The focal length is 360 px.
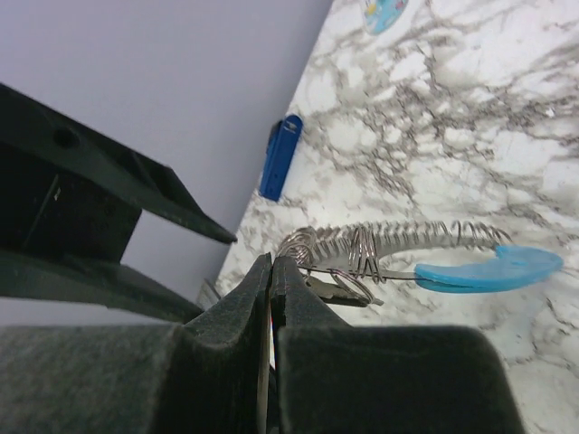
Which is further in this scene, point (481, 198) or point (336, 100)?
point (336, 100)

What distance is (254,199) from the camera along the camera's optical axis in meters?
0.690

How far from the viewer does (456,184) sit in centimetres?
36.5

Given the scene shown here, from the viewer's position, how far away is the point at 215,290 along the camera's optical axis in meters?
0.711

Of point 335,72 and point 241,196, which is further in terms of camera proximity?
point 241,196

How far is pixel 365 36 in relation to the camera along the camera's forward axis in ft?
1.836

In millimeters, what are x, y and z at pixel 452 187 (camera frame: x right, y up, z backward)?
(167, 32, -367)

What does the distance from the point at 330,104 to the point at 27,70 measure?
451 mm

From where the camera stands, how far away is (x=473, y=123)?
1.211ft

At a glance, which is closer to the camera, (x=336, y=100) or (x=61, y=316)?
(x=336, y=100)

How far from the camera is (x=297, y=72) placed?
717 millimetres

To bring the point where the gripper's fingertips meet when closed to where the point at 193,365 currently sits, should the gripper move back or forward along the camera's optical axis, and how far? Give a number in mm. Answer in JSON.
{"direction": "back", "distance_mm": 114}

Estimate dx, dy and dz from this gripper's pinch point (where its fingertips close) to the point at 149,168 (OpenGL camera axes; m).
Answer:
(-0.071, 0.046, -0.046)

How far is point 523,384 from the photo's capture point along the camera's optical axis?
27.2cm

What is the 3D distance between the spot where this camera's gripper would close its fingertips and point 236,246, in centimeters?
55.4

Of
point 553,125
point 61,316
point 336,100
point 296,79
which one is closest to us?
point 553,125

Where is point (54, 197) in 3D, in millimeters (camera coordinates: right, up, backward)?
(-113, 10, -168)

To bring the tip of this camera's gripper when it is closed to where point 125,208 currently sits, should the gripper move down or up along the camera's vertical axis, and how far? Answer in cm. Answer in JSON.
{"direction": "up", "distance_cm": 2.4}

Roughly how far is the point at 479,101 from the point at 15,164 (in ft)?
1.303

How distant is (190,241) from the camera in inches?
28.27

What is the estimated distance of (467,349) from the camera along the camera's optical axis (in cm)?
3.3

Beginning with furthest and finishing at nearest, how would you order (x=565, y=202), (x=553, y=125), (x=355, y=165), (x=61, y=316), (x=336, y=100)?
(x=61, y=316)
(x=336, y=100)
(x=355, y=165)
(x=553, y=125)
(x=565, y=202)

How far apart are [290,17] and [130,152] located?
24.24 inches

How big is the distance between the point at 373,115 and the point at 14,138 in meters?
0.434

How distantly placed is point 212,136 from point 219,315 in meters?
0.626

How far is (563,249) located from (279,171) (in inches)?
16.92

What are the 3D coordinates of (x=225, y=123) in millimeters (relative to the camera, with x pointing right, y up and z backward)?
(-124, 181, -676)
